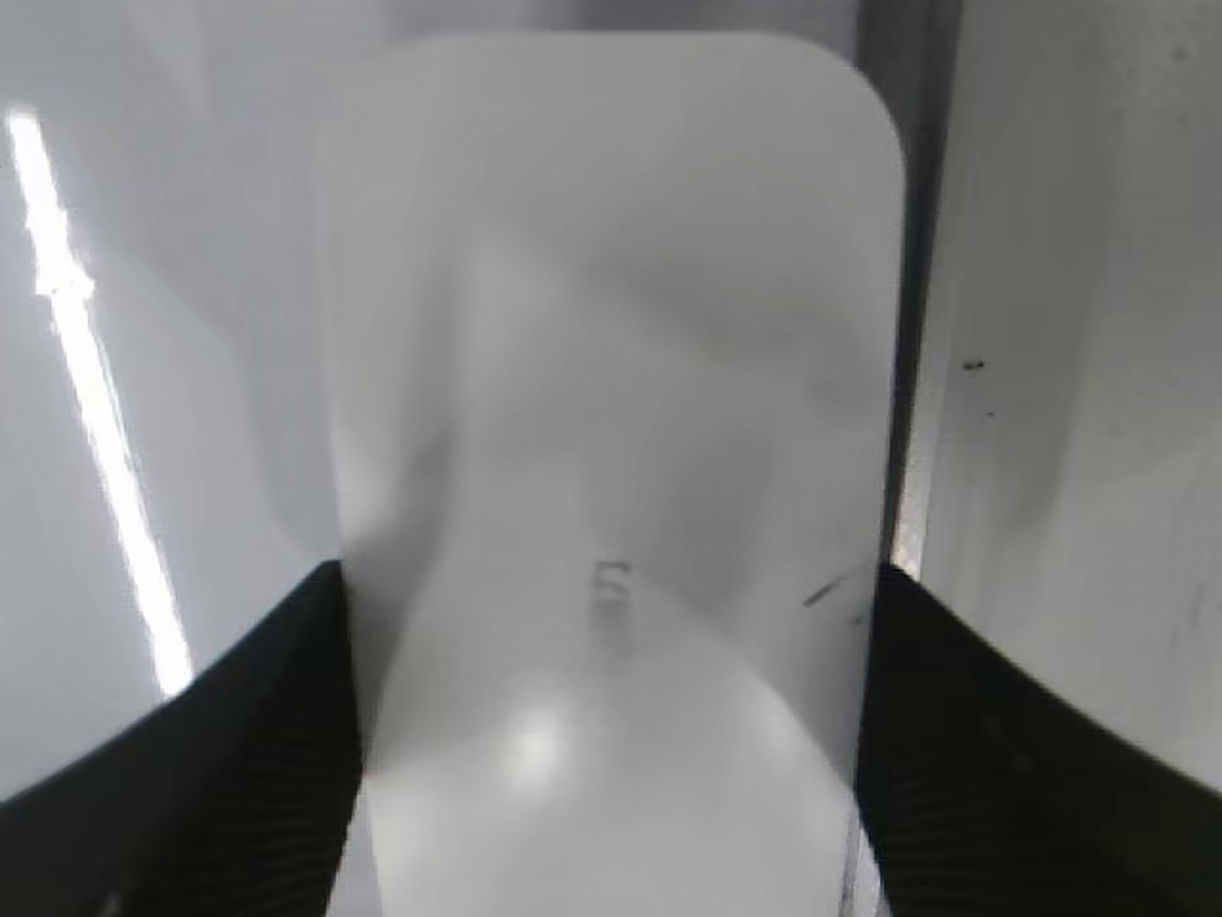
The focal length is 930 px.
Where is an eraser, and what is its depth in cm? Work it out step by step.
Position in the image: (611, 285)
Opposite edges: (337, 474), (884, 474)
Apparent size = 884 - 337 = 547 px
Actual size ≈ 6.0 cm
Depth = focal length · actual size / apparent size = 930 · 6.0 / 547 = 10.2 cm
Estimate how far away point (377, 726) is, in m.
0.111
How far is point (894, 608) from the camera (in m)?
0.103
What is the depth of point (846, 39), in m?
0.127
